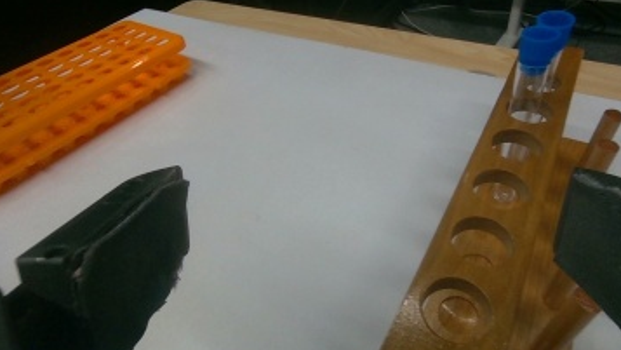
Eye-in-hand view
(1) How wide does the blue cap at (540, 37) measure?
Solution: around 1.5 cm
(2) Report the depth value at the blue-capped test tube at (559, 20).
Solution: around 18.5 cm
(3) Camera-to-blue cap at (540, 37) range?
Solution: around 18.0 cm
